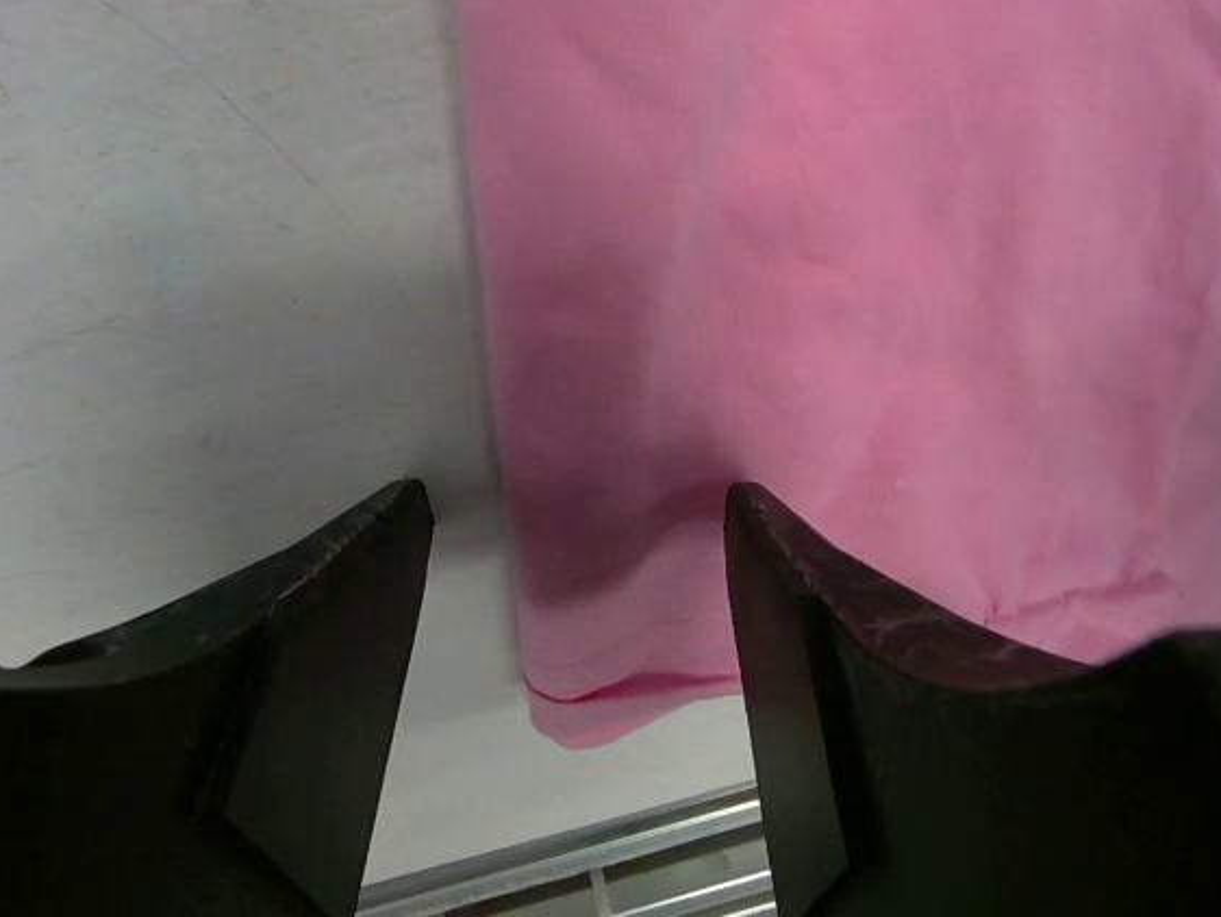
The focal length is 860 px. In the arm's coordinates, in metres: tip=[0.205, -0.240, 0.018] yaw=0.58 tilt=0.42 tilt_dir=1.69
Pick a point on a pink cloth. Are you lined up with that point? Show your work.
Pink cloth: at (896, 190)
Spot straight below the gripper: (567, 484)
Error right in the picture ≈ 0.055 m
Error up in the picture ≈ 0.050 m
Picture right, in the arm's axes = (cos(yaw), sin(yaw)) = (cos(0.58), sin(0.58)) = (0.836, 0.548)
Picture up, in the arm's axes = (-sin(yaw), cos(yaw)) = (-0.548, 0.836)
Move = error right × picture right + error up × picture up = 0.055 × (0.836, 0.548) + 0.050 × (-0.548, 0.836) = (0.019, 0.072) m
New position = tip + move = (0.205, -0.240) + (0.019, 0.072) = (0.224, -0.168) m
Distance to move = √(0.019² + 0.072²) = 0.074 m
Lined up (within 0.02 m)? 0.074 ≥ 0.02, so no
